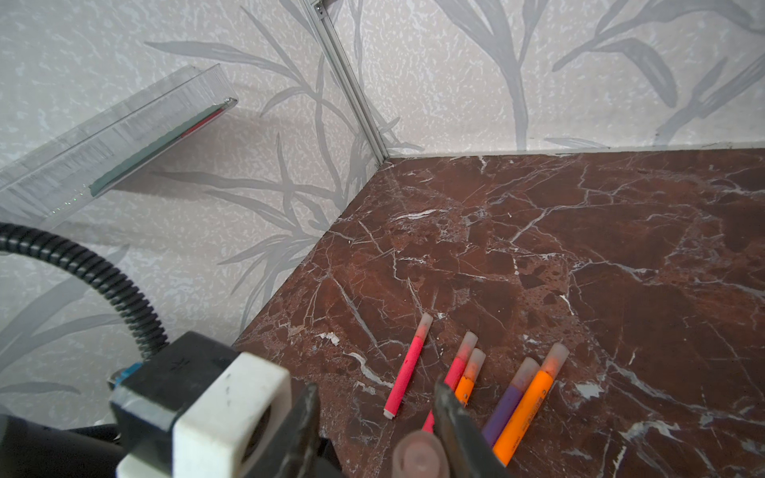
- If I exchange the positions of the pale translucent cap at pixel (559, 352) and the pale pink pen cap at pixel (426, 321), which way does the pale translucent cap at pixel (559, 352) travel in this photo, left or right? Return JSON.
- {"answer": "left"}
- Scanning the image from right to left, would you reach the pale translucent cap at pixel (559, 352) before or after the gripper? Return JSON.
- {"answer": "before"}
